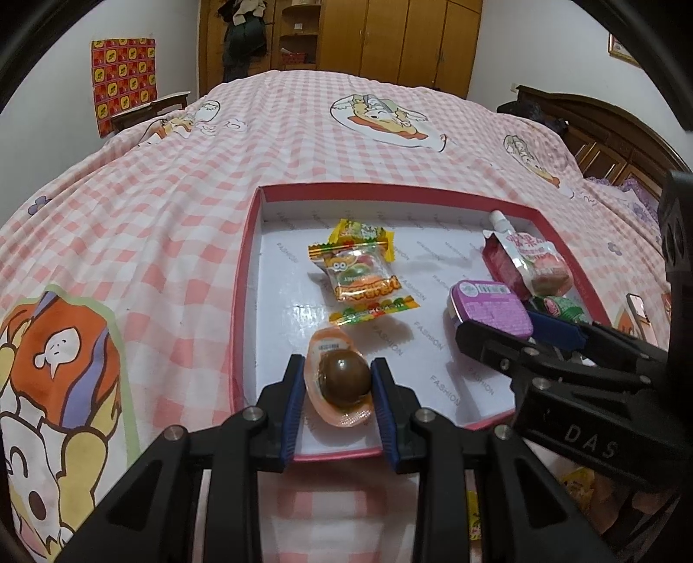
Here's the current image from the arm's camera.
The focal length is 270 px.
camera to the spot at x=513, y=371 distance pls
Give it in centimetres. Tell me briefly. Depth: 9.1 centimeters.
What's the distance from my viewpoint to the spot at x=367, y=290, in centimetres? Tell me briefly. The depth is 13.8 centimeters.
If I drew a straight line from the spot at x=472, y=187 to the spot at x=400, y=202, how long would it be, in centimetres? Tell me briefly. It's about 22.4 centimeters.
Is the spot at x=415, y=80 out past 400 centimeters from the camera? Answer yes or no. No.
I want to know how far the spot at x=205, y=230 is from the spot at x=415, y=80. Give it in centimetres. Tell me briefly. About 292.2 centimeters apart.
